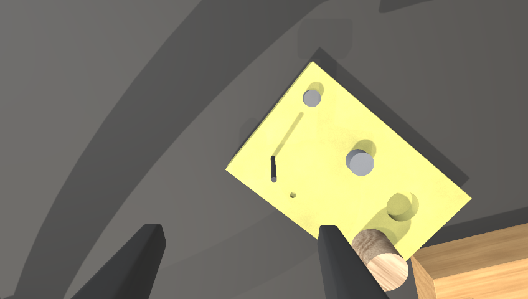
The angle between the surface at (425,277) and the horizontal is 90 deg.
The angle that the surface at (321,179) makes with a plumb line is 90 deg.
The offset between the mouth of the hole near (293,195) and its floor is 0.5 centimetres.
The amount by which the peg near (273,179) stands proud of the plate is 6.6 centimetres.
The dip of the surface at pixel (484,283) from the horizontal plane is 0 deg.
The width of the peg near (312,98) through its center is 1.5 centimetres.
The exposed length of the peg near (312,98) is 1.1 centimetres.
